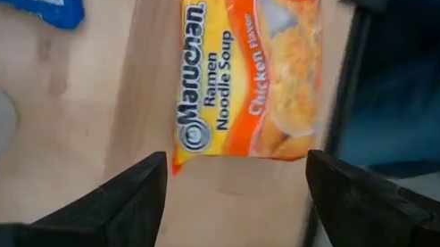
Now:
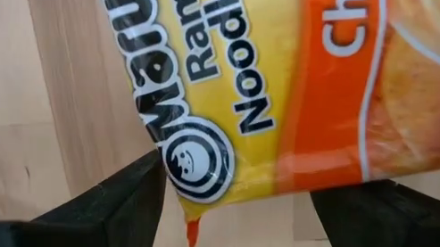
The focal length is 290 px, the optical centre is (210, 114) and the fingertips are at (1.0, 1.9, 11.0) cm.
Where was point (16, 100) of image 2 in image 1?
[97, 88]
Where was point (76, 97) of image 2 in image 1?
[133, 93]
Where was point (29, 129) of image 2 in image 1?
[97, 106]
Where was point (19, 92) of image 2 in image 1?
[101, 84]
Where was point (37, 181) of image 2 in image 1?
[90, 138]
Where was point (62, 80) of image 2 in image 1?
[129, 83]
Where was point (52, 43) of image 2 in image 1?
[131, 64]
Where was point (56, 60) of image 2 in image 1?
[130, 72]
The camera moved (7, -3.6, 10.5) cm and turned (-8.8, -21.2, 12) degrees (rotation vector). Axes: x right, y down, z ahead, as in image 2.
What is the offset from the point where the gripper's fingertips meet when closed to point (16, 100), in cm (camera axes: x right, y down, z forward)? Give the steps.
Match in image 1: (97, 88)
Lens distortion: small
With the camera's turn undone = (97, 88) rotated by (8.8, 21.2, -12) degrees = (201, 58)
Disparity in x = 201 - 16 = 185 px
Pixels from centre = 201 - 210 = -9 px
Depth = (focal length * move right - pixels from centre * move ahead) / disparity = (290 * 7 - (-9) * 10.5) / 185 = (2030 - (-94.5)) / 185 = 2124.5 / 185 = 11.5 cm
Right of the camera = (x - centre x) * depth / focal length = (16 - 210) * 11.5 / 290 = -7.7 cm
Down from the camera = (y - centre y) * depth / focal length = (100 - 114) * 11.5 / 290 = -0.6 cm
Offset = (right, down, depth) - fingertips = (-7.7, -0.6, 11.5) - (1.0, 1.9, 11.0) = (-8.7, -2.5, 0.5) cm
Between the fingers? no
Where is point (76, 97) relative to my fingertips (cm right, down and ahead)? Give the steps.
Match in image 1: (133, 93)
Lens distortion: small
With the camera's turn undone = (133, 93) rotated by (8.8, 21.2, -12) degrees = (234, 54)
Disparity in x = 234 - 76 = 158 px
Pixels from centre = 234 - 210 = 24 px
Depth = (focal length * move right - pixels from centre * move ahead) / disparity = (290 * 7 - 24 * 10.5) / 158 = (2030 - 252) / 158 = 1778 / 158 = 11.3 cm
Right of the camera = (x - centre x) * depth / focal length = (76 - 210) * 11.3 / 290 = -5.2 cm
Down from the camera = (y - centre y) * depth / focal length = (97 - 114) * 11.3 / 290 = -0.7 cm
Offset = (right, down, depth) - fingertips = (-5.2, -0.7, 11.3) - (1.0, 1.9, 11.0) = (-6.2, -2.6, 0.3) cm
Between the fingers? no
